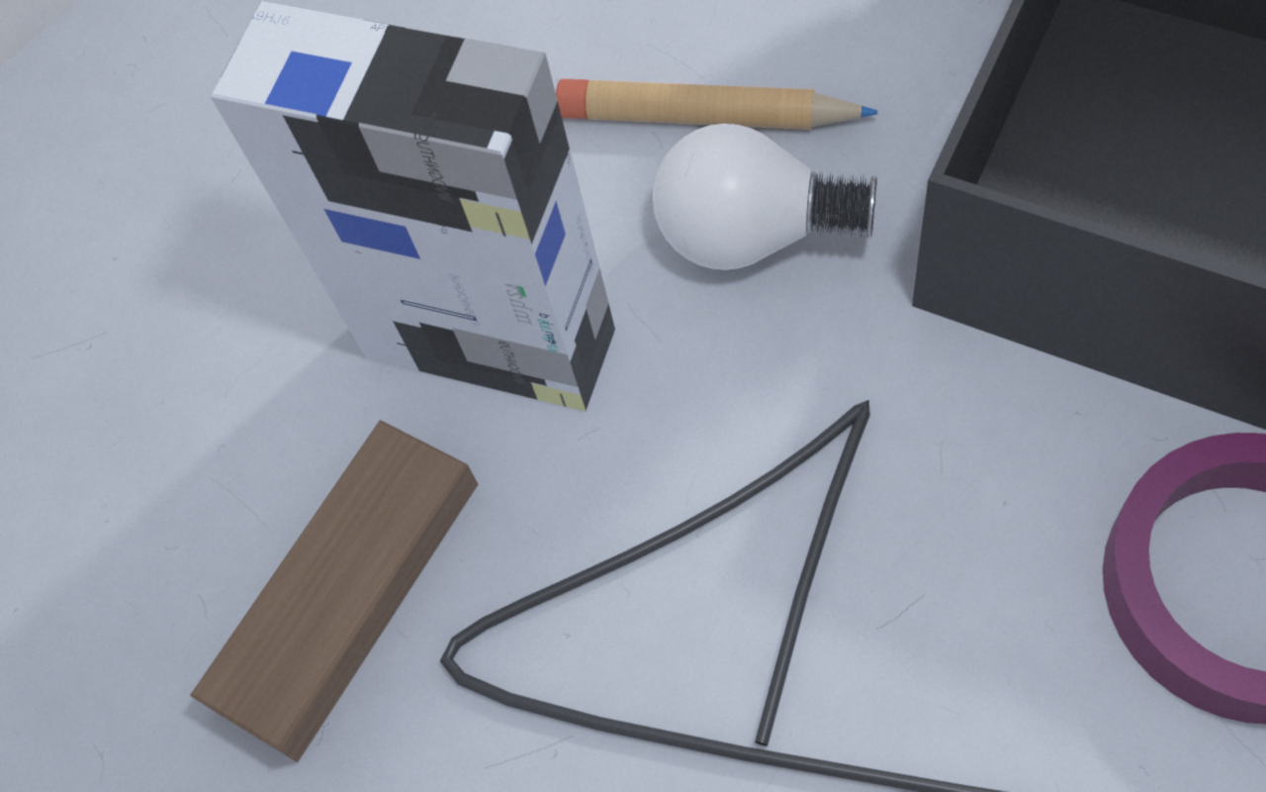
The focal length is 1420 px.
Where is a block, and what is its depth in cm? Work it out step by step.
Location: (336, 590)
Edges: (243, 729), (428, 444)
Size in pixels = sqrt((428 - 243)^2 + (729 - 444)^2) = 340 px
Real size: about 12.3 cm
Depth = focal length * real size / size in pixels = 1420 * 12.3 / 340 = 51.4 cm
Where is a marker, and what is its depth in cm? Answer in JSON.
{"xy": [702, 104], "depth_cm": 61.2}
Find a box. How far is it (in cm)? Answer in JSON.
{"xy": [427, 196], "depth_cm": 45.1}
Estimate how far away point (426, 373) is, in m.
0.586
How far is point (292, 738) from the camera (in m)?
0.506
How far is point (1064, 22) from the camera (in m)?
0.625
